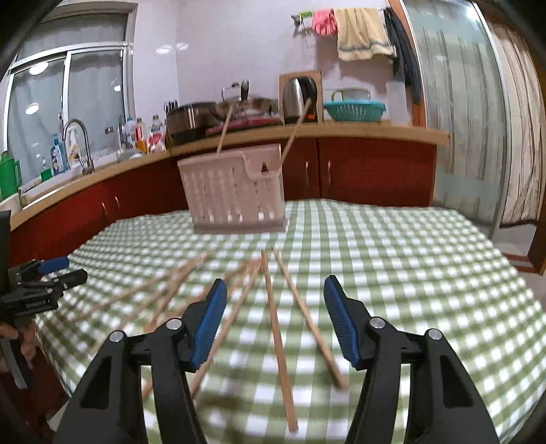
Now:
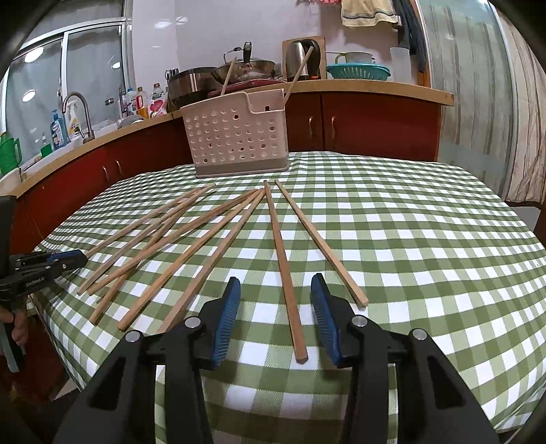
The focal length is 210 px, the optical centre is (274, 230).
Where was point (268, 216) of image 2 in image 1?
[265, 293]
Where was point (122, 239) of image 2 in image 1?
[126, 301]
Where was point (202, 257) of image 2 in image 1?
hidden
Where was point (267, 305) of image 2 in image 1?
[266, 385]
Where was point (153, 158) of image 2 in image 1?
[152, 196]
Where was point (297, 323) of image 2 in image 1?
[290, 401]
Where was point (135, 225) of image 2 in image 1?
[139, 288]
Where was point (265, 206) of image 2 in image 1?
[263, 280]
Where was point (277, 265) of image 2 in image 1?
[274, 350]
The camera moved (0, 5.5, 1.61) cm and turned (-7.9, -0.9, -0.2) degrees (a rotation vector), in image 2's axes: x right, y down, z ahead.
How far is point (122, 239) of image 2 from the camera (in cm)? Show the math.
Same point in image 1: (126, 301)
Lens distortion: too large to triangulate
Estimated depth ≈ 22.6 cm
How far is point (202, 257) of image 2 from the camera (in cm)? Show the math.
Same point in image 1: hidden, so can't triangulate
Estimated depth ≈ 17.9 cm
